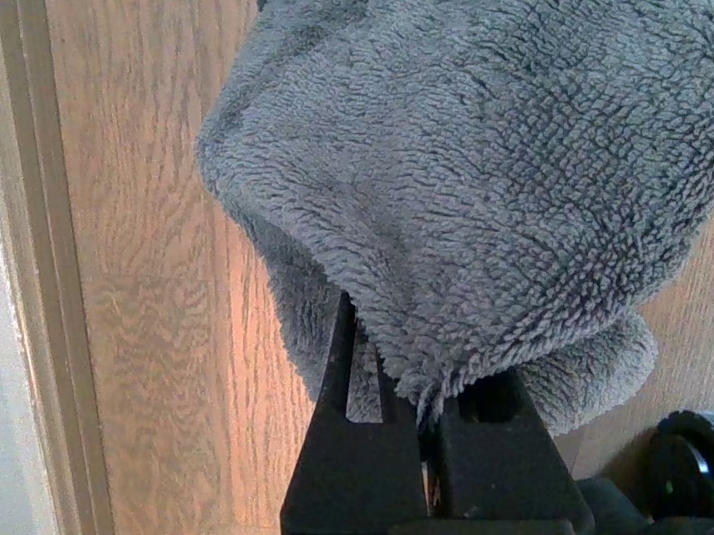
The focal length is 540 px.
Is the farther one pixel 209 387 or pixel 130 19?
pixel 209 387

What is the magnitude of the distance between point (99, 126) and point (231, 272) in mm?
164

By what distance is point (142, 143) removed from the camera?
45.6 centimetres

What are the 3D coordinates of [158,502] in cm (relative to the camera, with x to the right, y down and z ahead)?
(-23.4, 27.6, 62.7)

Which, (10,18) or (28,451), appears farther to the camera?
(28,451)

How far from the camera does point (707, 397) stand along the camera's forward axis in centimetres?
54.3

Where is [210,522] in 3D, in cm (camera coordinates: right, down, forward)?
(-17.6, 30.7, 64.0)

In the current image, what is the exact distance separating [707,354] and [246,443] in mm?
481

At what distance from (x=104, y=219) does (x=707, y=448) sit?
56.5cm

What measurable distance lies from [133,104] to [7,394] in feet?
0.89

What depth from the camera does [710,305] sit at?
1.650ft

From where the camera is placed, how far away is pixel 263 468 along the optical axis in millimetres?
602

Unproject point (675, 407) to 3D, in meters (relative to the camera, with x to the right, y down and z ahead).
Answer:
(0.329, 0.145, 0.552)

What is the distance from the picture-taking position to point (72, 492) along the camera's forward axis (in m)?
0.56

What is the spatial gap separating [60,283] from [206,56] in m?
0.24

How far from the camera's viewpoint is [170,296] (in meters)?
0.52

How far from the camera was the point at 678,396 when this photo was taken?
54.5 cm

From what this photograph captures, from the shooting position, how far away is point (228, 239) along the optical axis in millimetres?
489

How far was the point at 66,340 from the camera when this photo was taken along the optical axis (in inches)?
20.04

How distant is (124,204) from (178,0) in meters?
0.17

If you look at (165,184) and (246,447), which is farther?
(246,447)
